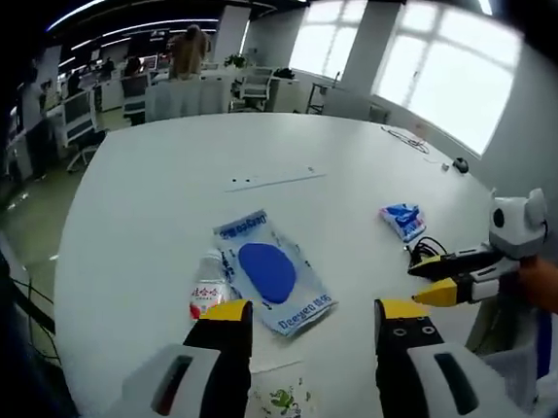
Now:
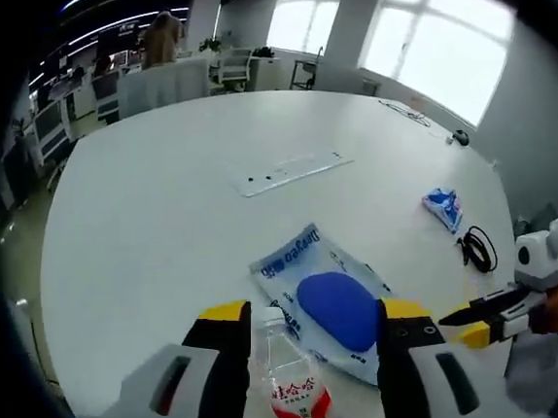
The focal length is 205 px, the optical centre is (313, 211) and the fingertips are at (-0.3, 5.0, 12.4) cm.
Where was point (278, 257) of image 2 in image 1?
[232, 227]
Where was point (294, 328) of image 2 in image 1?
[229, 272]
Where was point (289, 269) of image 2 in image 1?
[239, 237]
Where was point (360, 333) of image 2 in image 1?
[274, 288]
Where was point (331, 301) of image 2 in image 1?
[260, 262]
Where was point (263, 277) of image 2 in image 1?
[220, 237]
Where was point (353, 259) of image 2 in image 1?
[288, 240]
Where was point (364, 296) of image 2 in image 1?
[286, 265]
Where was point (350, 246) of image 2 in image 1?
[293, 234]
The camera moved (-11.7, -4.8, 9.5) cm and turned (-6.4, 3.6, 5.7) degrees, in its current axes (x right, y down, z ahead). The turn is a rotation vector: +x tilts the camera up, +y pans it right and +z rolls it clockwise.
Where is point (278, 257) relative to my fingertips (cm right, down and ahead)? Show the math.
Match in image 1: (232, 227)
Lens distortion: too large to triangulate
Estimated depth ≈ 22.8 cm
Right of the camera ≈ -4.1 cm
Down from the camera ≈ 5.3 cm
Offset = (right, down, depth) − fingertips = (-4.1, 5.3, 22.8) − (-0.3, 5.0, 12.4) = (-3.8, 0.3, 10.4) cm
Between the fingers? no
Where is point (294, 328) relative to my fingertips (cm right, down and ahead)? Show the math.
Match in image 1: (229, 272)
Lens distortion: too large to triangulate
Estimated depth ≈ 19.0 cm
Right of the camera ≈ -2.1 cm
Down from the camera ≈ 12.2 cm
Offset = (right, down, depth) − fingertips = (-2.1, 12.2, 19.0) − (-0.3, 5.0, 12.4) = (-1.8, 7.2, 6.6) cm
Between the fingers? no
